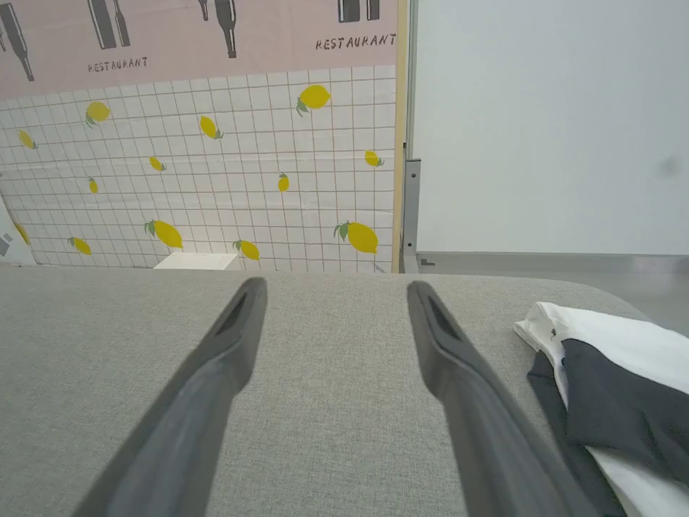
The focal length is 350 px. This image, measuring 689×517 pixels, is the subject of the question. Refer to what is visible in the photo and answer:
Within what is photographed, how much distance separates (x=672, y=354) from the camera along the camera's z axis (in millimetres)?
290

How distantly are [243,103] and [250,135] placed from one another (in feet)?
0.24

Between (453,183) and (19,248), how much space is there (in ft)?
4.58

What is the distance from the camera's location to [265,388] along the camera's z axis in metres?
0.29

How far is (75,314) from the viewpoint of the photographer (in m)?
0.38

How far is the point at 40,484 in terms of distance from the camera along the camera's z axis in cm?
21.2

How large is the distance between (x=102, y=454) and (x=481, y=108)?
3.173 ft

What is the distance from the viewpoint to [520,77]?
0.84 metres

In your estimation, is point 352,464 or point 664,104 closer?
point 352,464

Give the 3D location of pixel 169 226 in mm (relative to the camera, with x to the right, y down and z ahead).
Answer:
(-499, -91, 981)

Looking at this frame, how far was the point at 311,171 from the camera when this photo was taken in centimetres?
85.0

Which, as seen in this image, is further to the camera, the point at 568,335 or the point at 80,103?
the point at 80,103

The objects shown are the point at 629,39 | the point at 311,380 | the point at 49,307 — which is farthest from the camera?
the point at 629,39

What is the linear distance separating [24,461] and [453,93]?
981 millimetres

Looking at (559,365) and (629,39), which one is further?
(629,39)

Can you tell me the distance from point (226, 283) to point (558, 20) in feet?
2.96

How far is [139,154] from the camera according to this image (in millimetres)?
891

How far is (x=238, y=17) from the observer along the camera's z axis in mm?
721

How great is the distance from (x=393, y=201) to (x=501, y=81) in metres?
0.38

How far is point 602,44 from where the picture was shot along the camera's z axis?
2.606ft

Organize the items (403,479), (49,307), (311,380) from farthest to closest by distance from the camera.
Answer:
1. (49,307)
2. (311,380)
3. (403,479)

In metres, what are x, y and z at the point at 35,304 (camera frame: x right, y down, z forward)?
(-0.381, 0.057, 0.408)

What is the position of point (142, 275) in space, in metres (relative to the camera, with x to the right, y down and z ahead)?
(-0.274, 0.023, 0.465)
